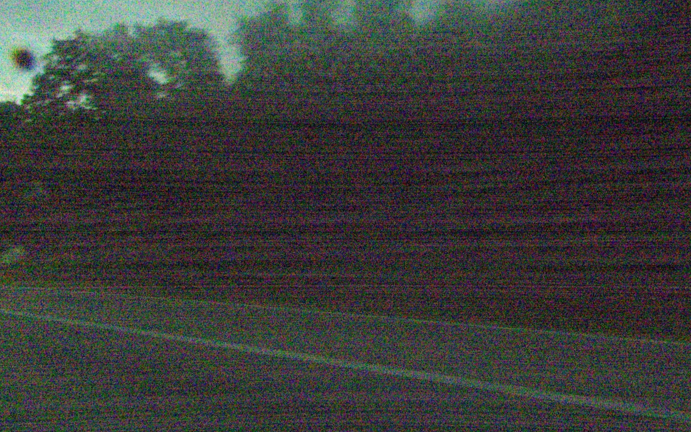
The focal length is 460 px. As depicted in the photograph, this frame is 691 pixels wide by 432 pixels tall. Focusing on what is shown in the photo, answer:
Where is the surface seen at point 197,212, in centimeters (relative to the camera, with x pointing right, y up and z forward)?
(-693, 15, 2220)

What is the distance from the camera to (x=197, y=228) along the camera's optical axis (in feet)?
71.0

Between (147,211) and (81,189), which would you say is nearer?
(147,211)

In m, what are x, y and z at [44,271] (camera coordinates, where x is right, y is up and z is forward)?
(-12.98, -2.35, 20.73)

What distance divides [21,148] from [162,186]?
19261 millimetres

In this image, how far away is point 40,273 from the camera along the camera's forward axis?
21.4 m

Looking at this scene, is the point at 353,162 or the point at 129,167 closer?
the point at 353,162

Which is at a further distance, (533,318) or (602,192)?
(602,192)

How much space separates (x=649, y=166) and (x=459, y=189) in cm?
518

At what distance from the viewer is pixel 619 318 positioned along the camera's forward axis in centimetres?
813

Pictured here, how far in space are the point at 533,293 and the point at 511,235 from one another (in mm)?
4739

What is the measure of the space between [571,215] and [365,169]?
7.32 m

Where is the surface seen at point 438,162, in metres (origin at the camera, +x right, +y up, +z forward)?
(3.06, 1.67, 15.10)

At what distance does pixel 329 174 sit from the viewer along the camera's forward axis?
17.9 metres

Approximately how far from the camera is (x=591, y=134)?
42.1ft

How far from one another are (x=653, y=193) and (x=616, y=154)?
1.35m

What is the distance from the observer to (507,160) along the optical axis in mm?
13798

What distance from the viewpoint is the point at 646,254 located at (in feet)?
36.8

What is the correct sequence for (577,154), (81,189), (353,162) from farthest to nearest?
1. (81,189)
2. (353,162)
3. (577,154)

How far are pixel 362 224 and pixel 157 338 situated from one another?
32.4ft

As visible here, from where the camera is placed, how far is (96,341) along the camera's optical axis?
7831mm

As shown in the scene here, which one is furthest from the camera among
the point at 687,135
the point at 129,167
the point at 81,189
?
the point at 81,189

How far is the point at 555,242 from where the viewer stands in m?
12.5
